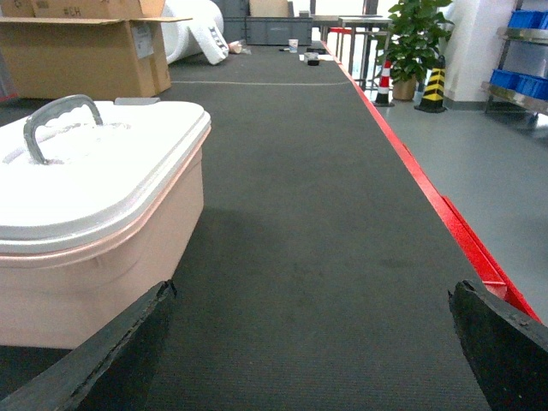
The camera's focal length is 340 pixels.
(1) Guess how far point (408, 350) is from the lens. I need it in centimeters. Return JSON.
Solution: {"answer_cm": 33.6}
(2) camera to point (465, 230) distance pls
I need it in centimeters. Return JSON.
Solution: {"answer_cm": 50.9}
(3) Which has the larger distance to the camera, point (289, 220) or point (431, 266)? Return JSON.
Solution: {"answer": "point (289, 220)"}
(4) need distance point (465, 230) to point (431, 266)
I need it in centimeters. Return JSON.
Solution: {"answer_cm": 11.3}
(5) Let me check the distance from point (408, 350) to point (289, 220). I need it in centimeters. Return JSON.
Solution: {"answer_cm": 26.1}
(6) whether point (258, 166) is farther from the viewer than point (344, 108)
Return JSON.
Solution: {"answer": false}
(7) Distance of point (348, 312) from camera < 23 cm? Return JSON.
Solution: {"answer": false}
